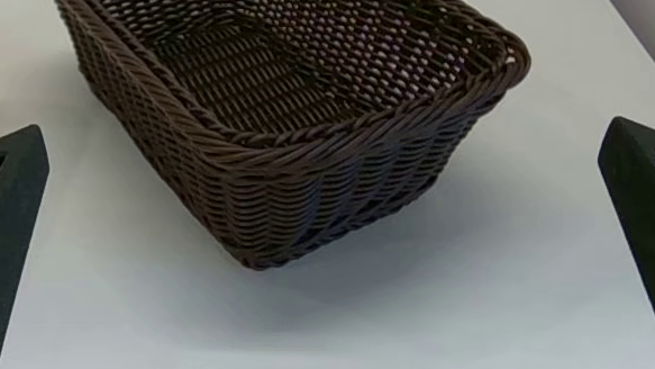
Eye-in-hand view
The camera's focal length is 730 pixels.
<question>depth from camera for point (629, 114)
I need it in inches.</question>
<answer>19.4 in</answer>
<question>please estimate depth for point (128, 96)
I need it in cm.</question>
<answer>39.7 cm</answer>
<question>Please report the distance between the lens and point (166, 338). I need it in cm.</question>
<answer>33.2 cm</answer>
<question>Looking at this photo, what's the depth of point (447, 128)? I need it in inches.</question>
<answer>13.8 in</answer>
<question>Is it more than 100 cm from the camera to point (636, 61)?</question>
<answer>No</answer>
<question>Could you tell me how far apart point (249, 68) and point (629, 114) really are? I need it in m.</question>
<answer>0.254 m</answer>
